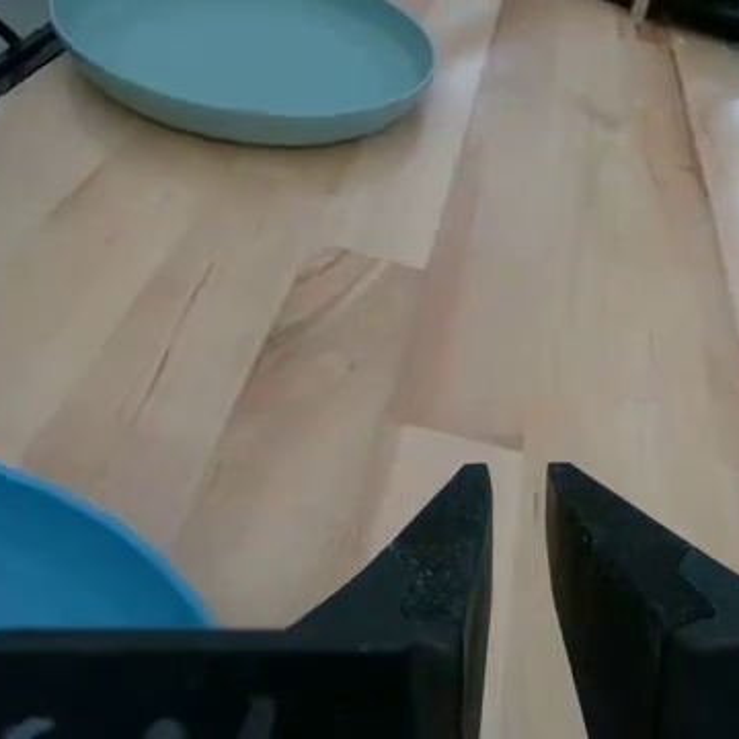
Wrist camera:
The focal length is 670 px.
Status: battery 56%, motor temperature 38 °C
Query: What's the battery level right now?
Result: The battery is at 56%.
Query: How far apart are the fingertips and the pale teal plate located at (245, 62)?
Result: Roughly 32.0 centimeters
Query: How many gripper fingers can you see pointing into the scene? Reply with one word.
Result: Two
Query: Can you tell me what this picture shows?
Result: A dark two-fingered gripper is held over a light wooden surface with a pale teal plate at the top and part of a bright blue, round-edged item at the lower left.
